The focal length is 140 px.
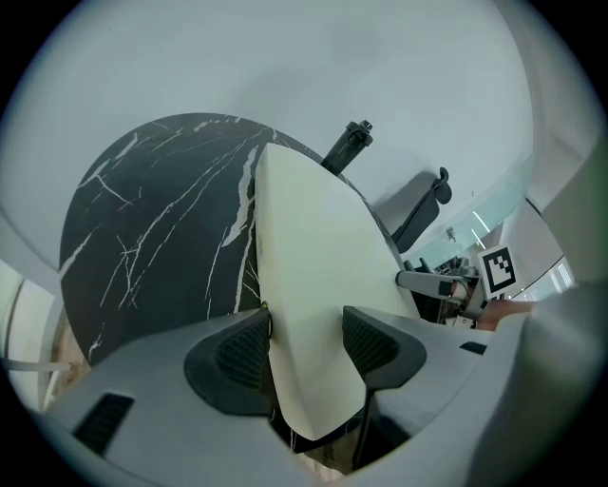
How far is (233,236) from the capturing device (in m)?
0.15

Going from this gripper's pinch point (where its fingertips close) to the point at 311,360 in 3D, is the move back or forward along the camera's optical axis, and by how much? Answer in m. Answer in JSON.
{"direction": "back", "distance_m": 0.035}

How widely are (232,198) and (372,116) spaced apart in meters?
0.84

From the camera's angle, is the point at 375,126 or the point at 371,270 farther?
the point at 375,126

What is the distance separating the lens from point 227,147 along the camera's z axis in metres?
0.25

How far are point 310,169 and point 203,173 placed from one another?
159 millimetres

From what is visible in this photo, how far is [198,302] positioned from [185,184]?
154 millimetres

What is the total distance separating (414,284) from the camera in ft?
0.58

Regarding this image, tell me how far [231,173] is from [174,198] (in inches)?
4.13

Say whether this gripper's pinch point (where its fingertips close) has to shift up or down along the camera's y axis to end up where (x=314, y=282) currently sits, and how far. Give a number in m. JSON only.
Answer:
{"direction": "up", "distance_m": 0.022}

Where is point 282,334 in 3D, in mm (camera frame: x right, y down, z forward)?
(-14, 59, 80)

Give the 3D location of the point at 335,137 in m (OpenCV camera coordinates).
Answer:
(0.164, -0.534, 0.646)

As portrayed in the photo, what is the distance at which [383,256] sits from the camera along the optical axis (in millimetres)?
175

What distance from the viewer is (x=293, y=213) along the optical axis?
0.12 m

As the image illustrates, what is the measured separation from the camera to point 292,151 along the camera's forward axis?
173 millimetres

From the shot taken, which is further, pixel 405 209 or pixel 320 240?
pixel 405 209

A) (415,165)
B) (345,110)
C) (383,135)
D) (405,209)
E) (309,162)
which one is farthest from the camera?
(405,209)

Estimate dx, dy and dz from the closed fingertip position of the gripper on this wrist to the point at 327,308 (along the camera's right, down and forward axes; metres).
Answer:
(0.009, -0.003, -0.011)

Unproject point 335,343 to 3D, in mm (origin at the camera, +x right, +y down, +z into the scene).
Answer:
(23, 75, 88)

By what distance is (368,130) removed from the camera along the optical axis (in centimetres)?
33.8

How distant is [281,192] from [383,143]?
89.2 cm

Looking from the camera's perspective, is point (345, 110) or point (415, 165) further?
point (415, 165)

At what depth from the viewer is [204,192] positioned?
16.3 centimetres

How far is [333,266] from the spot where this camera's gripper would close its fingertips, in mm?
36

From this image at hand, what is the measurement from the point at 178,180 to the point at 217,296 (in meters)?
0.16

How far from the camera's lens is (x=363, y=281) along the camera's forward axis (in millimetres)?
130

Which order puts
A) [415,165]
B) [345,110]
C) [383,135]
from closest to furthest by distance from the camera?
[345,110] → [383,135] → [415,165]
